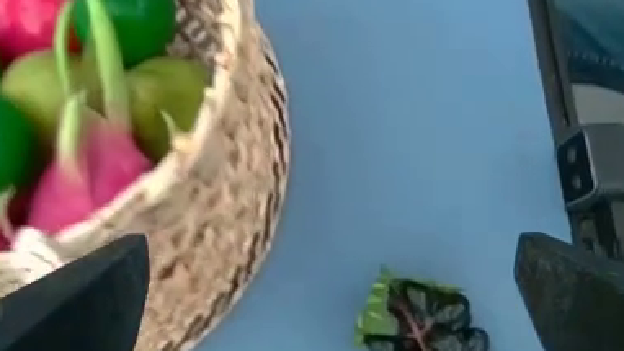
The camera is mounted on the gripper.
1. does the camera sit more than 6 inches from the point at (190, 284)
Yes.
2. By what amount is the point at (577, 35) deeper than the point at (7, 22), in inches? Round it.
11 inches.
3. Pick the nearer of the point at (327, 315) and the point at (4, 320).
The point at (4, 320).
